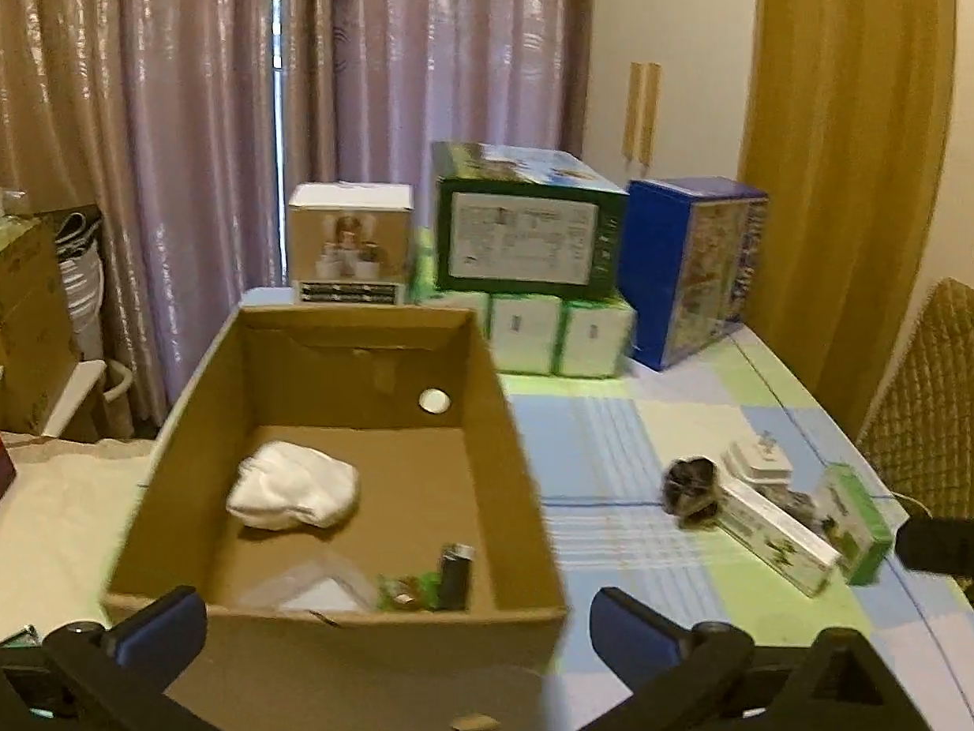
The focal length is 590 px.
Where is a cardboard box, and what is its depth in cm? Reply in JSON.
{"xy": [334, 380], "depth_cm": 54.7}
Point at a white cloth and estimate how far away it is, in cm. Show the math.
Position in the image: (290, 484)
Edges: (239, 476), (352, 507)
Span in the image = sqrt((352 - 239)**2 + (507 - 476)**2) = 117 px
Real span ~ 9.1 cm
Distance = focal length * real span / span in the image = 590 * 9.1 / 117 = 45.9 cm
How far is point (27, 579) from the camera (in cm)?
73.0
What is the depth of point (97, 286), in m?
1.441
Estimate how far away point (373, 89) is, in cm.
135.1
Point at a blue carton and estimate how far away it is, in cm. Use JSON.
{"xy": [689, 234], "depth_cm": 59.0}
